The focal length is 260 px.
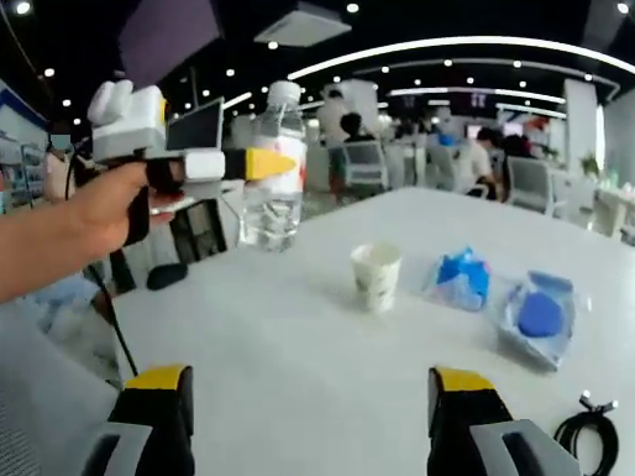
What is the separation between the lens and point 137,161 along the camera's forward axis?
0.17m

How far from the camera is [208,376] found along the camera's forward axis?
0.26 metres

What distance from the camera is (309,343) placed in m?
0.31

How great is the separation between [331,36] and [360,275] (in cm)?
370.2

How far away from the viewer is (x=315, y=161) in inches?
192.23

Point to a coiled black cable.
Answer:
[583,430]

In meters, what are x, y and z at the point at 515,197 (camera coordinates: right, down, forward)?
(1.740, -0.389, 1.805)

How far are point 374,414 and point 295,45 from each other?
13.298 ft

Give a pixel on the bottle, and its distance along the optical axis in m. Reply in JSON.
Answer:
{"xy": [274, 181], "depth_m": 0.240}

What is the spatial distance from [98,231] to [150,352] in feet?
0.72

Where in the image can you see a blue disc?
(539, 317)

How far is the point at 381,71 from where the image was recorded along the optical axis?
4.85m

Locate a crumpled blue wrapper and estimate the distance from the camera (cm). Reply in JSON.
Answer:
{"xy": [460, 280], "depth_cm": 33.5}

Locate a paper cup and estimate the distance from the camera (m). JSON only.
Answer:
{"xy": [376, 272], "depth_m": 0.327}

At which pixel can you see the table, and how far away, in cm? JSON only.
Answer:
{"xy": [315, 335], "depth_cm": 32.4}

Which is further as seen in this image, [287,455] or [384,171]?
[384,171]

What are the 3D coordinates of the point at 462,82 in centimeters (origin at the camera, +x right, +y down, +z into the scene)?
(317.0, -344.6, 434.2)

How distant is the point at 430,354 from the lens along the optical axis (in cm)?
27.0

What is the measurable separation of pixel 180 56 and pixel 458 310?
0.81m

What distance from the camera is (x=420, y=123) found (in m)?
3.18

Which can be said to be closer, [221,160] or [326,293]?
[221,160]

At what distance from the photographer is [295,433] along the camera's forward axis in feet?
0.63

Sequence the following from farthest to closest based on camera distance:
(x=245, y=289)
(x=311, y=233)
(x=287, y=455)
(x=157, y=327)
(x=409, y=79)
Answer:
1. (x=409, y=79)
2. (x=311, y=233)
3. (x=245, y=289)
4. (x=157, y=327)
5. (x=287, y=455)
